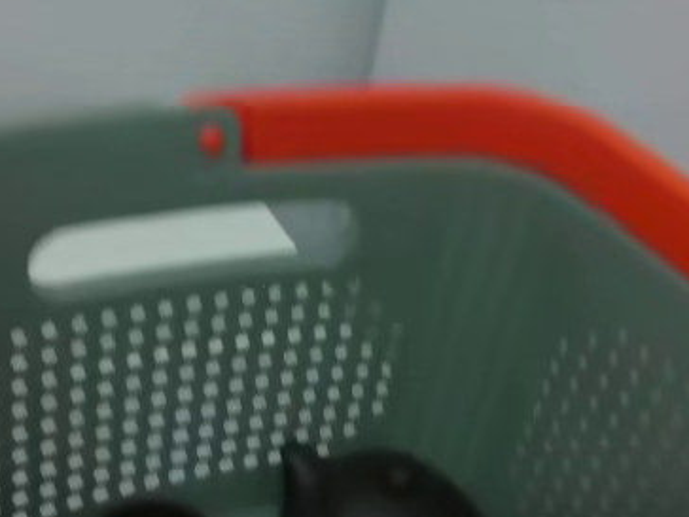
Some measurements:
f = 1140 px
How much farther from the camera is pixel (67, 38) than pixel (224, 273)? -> 258 mm
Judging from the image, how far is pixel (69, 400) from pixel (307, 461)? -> 104 mm
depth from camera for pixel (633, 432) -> 390 mm
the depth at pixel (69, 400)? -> 381 mm
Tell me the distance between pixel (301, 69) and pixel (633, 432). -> 395 mm
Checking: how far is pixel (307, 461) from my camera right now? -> 442 mm
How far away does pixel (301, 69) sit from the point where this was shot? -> 721 mm
